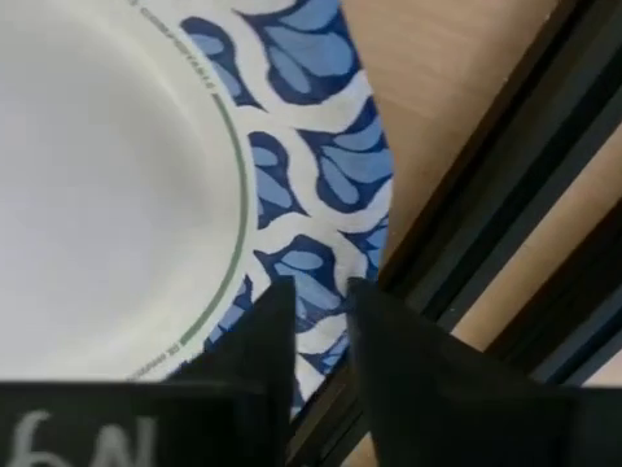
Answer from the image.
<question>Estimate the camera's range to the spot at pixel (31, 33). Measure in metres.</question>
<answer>Approximately 0.094 m</answer>
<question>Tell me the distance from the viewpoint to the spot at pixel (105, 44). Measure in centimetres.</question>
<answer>Approximately 9.7 cm</answer>
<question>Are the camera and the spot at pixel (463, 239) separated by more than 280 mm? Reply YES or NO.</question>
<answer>NO</answer>
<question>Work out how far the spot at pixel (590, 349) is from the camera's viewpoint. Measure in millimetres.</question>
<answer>Approximately 143 mm</answer>
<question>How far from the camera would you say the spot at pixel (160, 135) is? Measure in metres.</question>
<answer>Approximately 0.110 m</answer>
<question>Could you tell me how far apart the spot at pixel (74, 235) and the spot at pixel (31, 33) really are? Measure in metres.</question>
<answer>Approximately 0.055 m</answer>
